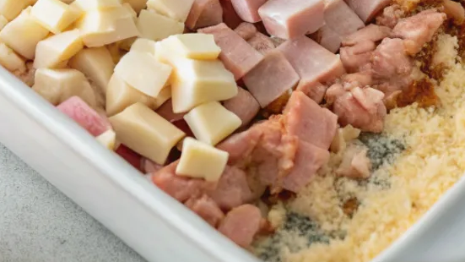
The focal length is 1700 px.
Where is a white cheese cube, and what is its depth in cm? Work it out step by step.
Location: (146, 132)
Endpoints: (113, 115), (175, 147)
Span in pixels = sqrt((175 - 113)^2 + (147 - 115)^2) = 70 px
Physical span ≈ 2.1 cm
Depth = focal length * physical span / span in pixels = 1700 * 2.1 / 70 = 51.0 cm
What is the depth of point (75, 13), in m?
0.552
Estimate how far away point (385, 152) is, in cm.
53.3
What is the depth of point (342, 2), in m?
0.571
